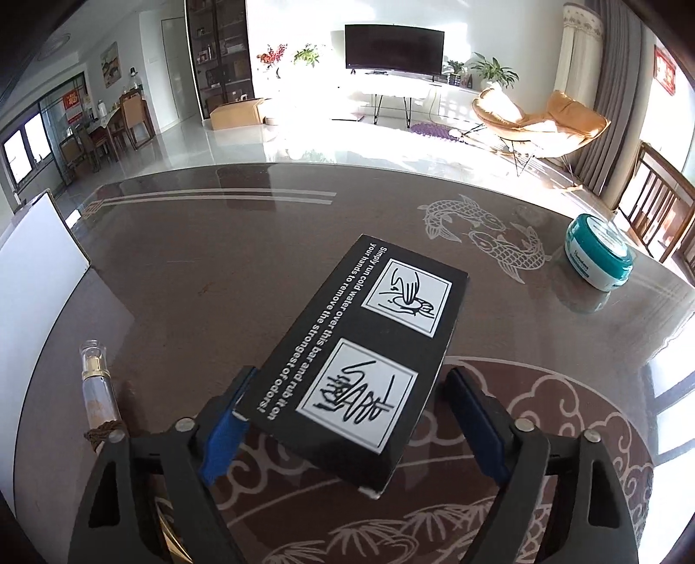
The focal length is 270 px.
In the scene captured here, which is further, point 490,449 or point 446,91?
point 446,91

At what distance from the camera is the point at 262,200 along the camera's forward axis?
221mm

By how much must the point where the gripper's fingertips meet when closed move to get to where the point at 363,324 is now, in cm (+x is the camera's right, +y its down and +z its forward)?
(0.4, -2.5, -2.0)

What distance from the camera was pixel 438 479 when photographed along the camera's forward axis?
9.3cm

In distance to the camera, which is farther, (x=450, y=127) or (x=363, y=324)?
(x=450, y=127)

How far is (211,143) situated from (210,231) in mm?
2542

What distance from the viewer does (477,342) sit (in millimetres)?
135

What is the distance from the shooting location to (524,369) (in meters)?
0.12

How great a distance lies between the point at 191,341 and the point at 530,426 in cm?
16.8

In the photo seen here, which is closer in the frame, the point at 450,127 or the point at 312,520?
the point at 312,520

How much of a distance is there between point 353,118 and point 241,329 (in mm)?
2508

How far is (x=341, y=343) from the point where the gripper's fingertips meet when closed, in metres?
0.03

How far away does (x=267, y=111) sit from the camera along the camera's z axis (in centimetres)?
199.0

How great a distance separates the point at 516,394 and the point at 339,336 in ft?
0.32

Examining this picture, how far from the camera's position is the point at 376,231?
18.9cm

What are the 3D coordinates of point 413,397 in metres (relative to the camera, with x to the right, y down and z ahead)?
(0.022, 0.036, 0.091)

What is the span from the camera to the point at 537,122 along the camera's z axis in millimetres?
913

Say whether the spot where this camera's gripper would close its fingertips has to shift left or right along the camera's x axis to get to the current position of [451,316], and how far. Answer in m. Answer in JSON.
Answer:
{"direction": "right", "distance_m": 0.043}

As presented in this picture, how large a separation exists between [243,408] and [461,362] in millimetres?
105

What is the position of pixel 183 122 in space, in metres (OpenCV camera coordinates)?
(-2.626, -2.713, 2.854)

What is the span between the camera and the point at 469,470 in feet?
0.31

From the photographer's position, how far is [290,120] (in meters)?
2.08

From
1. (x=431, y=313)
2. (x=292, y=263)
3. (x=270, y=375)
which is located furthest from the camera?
(x=292, y=263)

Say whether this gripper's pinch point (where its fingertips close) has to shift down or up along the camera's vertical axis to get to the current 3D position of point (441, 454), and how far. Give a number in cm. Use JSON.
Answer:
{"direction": "down", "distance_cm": 3.3}

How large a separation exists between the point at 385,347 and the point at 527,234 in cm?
18.3

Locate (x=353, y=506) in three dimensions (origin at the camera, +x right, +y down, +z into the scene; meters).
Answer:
(0.000, 0.087, 0.087)

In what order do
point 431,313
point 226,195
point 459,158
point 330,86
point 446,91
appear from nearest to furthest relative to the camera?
1. point 431,313
2. point 226,195
3. point 459,158
4. point 446,91
5. point 330,86
